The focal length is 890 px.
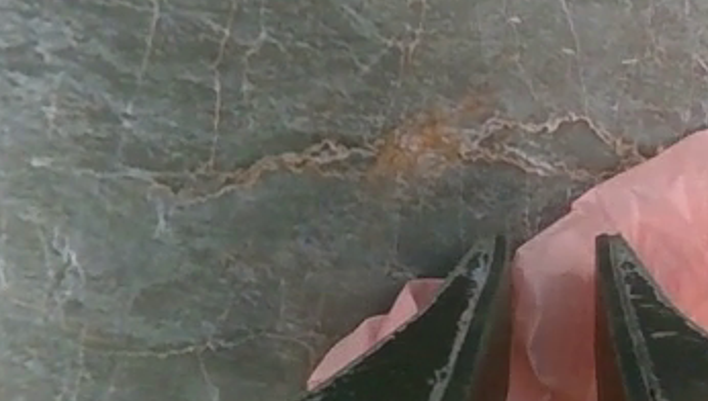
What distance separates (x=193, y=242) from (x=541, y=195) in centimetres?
5.8

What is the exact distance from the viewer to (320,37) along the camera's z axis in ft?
0.423

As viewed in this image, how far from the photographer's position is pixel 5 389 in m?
0.128

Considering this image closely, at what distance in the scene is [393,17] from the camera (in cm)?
13.2

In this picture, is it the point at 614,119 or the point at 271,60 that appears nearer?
the point at 271,60

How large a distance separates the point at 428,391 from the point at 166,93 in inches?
2.32

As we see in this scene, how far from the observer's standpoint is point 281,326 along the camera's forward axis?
14.1 cm

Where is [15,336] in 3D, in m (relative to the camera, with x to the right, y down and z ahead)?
(-0.042, 0.017, 0.126)

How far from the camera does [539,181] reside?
0.496ft

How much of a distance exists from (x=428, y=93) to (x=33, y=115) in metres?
0.053

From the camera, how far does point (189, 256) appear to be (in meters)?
0.132

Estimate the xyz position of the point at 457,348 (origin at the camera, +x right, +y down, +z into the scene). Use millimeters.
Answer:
(11, 16, 97)

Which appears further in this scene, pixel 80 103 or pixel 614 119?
pixel 614 119

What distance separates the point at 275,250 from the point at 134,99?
0.097ft

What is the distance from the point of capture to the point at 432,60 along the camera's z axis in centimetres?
13.6

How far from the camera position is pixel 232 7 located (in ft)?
0.404

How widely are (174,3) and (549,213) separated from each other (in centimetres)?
7.2

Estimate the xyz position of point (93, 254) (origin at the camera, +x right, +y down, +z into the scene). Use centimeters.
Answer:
(-3.3, 0.7, 12.7)

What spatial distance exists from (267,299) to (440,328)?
0.042 m

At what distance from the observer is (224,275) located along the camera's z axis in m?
0.134
